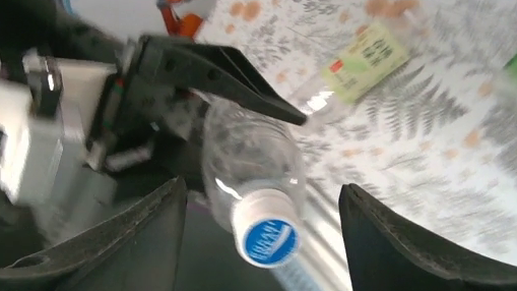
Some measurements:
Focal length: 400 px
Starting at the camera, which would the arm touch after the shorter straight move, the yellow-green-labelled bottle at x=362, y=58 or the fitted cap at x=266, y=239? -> The fitted cap
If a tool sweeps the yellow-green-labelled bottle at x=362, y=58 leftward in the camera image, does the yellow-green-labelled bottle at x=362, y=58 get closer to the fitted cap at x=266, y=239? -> Yes
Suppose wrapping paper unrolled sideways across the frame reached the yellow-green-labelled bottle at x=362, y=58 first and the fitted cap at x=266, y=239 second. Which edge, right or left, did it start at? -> Right
